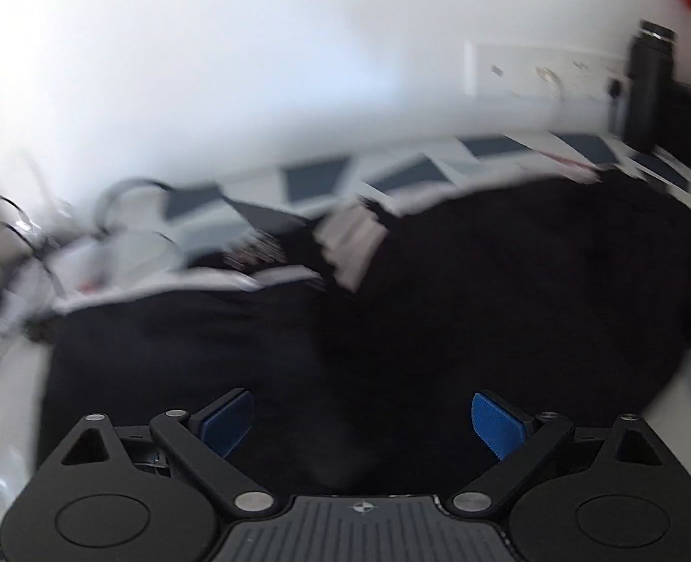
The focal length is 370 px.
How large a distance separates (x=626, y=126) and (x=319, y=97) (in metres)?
0.558

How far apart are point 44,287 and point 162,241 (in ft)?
0.639

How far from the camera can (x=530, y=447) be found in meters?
0.074

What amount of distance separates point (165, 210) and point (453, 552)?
50.2 centimetres

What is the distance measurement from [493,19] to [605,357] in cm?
48.7

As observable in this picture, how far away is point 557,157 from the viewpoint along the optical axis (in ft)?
1.450

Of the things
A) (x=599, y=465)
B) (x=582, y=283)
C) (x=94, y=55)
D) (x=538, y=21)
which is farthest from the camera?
(x=538, y=21)

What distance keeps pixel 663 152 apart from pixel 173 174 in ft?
2.759

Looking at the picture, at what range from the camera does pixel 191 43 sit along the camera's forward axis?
0.382m

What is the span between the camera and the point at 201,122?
1.517ft

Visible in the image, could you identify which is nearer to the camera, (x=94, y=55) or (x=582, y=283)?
(x=582, y=283)

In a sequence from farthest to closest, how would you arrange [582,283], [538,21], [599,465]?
[538,21], [582,283], [599,465]

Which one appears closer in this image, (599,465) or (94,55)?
(599,465)

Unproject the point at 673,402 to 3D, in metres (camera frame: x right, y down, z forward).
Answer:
(0.228, 0.081, 0.172)

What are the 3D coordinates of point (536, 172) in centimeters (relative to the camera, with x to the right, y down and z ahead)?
(23.9, -14.2, 41.1)

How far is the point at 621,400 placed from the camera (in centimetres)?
18.5

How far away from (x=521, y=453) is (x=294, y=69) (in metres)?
0.505

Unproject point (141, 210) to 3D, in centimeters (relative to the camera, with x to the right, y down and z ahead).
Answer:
(-28.5, -10.1, 45.6)

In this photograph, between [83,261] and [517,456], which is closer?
[517,456]

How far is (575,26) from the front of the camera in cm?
41.3

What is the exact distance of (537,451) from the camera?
71mm

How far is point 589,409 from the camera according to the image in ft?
0.610

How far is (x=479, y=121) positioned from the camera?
1.719ft
